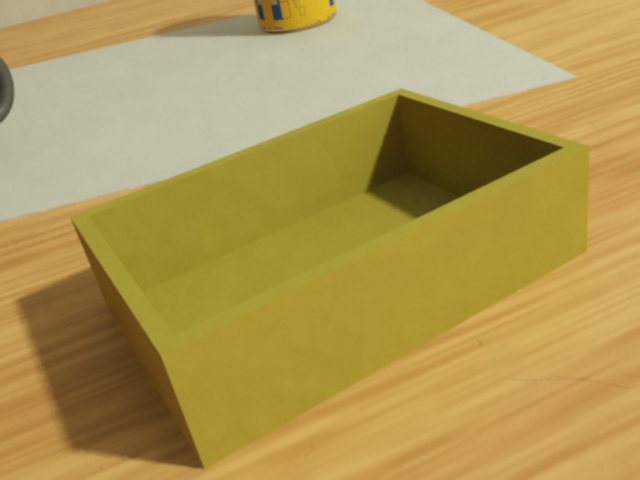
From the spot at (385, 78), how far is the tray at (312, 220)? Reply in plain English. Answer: 19.0 centimeters
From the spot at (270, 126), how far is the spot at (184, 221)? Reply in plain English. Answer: 15.8 centimeters
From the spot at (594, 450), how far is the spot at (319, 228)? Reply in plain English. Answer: 14.8 centimeters
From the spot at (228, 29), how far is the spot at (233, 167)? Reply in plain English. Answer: 43.7 centimeters
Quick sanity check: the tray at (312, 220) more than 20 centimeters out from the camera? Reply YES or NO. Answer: YES
